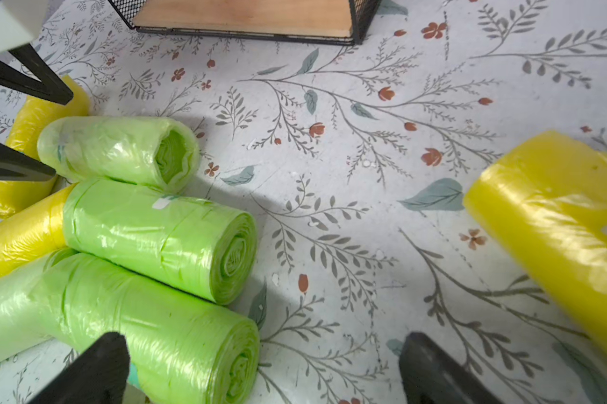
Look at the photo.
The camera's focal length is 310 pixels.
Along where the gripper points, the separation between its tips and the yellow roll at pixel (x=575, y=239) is 1.2 in.
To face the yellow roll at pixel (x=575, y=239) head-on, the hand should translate 4.5 in right and 0.6 in up.
